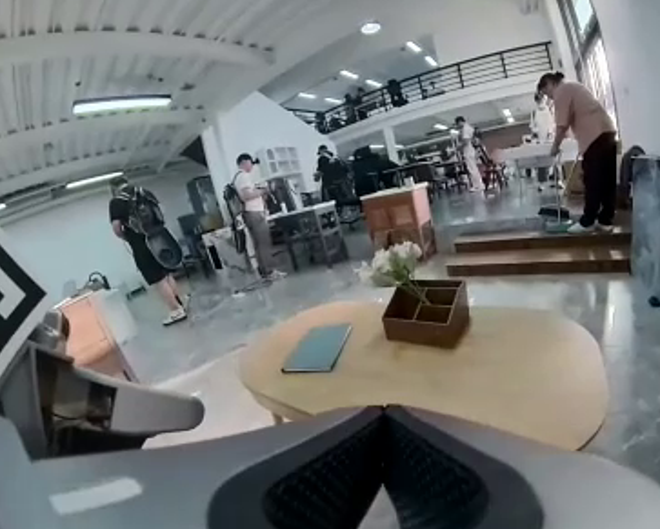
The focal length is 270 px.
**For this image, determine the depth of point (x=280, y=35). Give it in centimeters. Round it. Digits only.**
267

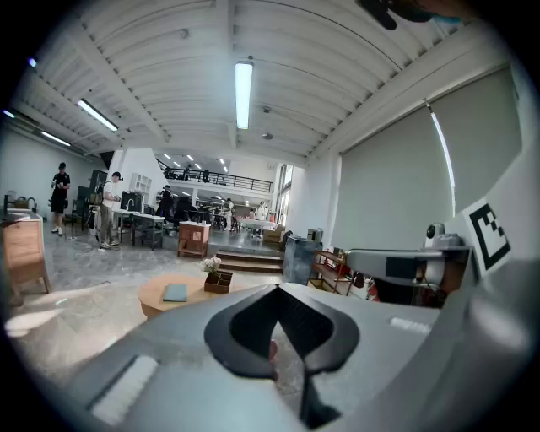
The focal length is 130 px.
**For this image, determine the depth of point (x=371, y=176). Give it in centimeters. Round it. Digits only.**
146

